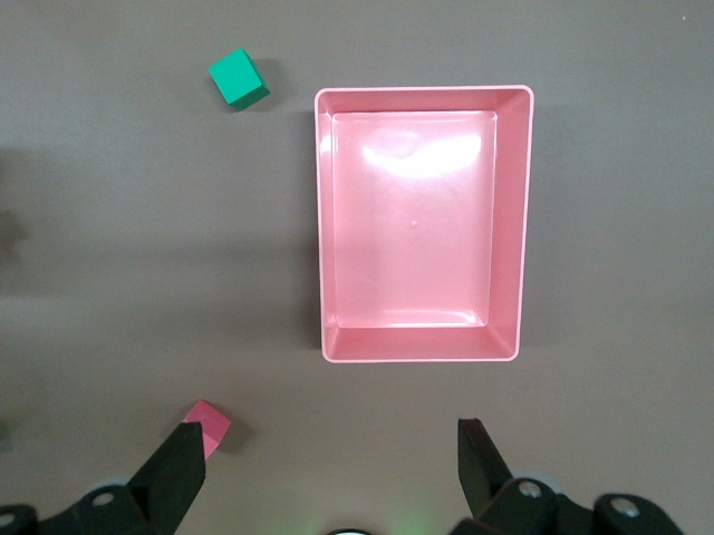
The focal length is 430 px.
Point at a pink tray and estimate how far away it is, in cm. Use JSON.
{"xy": [422, 166], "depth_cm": 57.8}
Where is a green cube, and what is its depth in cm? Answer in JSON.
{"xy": [237, 77], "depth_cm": 51.6}
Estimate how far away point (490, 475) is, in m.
0.11
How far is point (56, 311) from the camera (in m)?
0.63
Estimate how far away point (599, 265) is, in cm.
60.0
